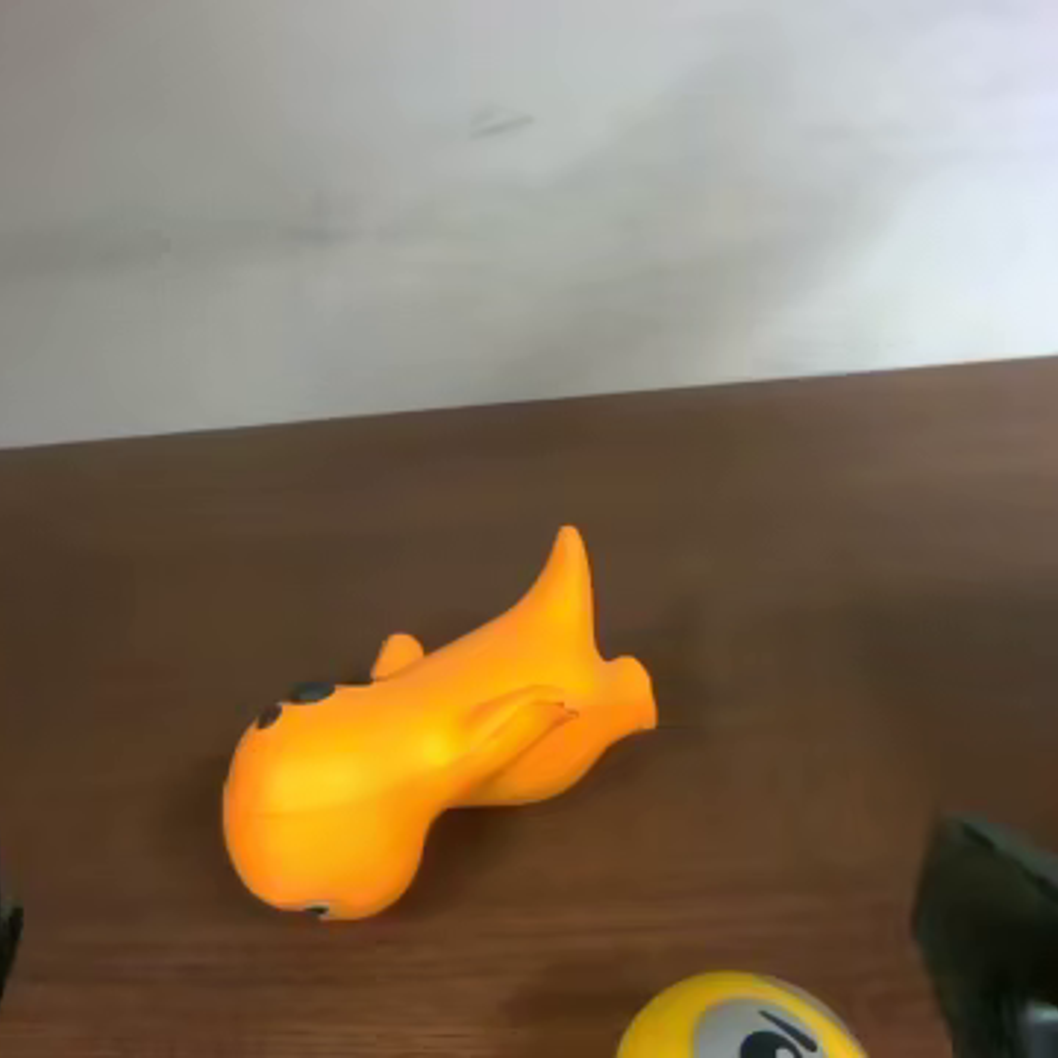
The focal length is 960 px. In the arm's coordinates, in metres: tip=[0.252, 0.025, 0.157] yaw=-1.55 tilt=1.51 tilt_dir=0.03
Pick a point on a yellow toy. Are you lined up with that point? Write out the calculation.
Yellow toy: pixel (480, 721)
Where the gripper would land, going straight down: below the image
Gap right in the image ≈ -0.011 m
Gap up in the image ≈ 0.151 m
Image right, in the arm's axes = (cos(yaw), sin(yaw)) = (cos(-1.55), sin(-1.55)) = (0.021, -1.000)
Image up, in the arm's axes = (-sin(yaw), cos(yaw)) = (1.000, 0.021)
Move = gap right × image right + gap up × image up = -0.011 × (0.021, -1.000) + 0.151 × (1.000, 0.021) = (0.151, 0.014) m
Target = tip + move = (0.252, 0.025) + (0.151, 0.014) = (0.403, 0.039) m
Distance to move = √(0.151² + 0.014²) = 0.152 m
Lined up (within 0.02 m)? 0.152 ≥ 0.02, so no
